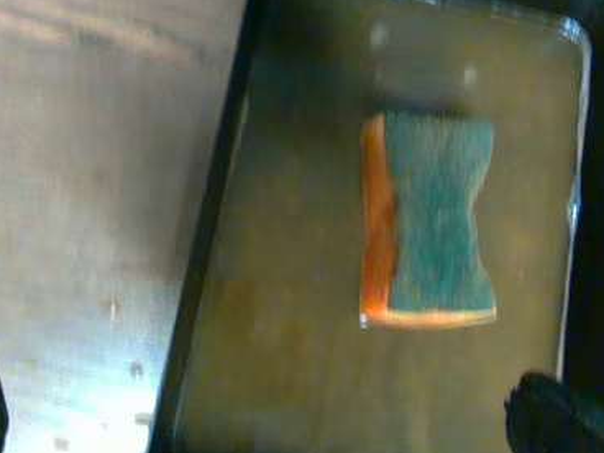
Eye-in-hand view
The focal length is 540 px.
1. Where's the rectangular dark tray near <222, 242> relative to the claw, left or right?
Left
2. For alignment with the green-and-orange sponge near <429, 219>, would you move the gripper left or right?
Right
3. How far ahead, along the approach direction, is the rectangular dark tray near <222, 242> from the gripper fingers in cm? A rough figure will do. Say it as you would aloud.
Fifteen centimetres
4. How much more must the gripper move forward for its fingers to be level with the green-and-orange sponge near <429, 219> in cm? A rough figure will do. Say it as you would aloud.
Fourteen centimetres
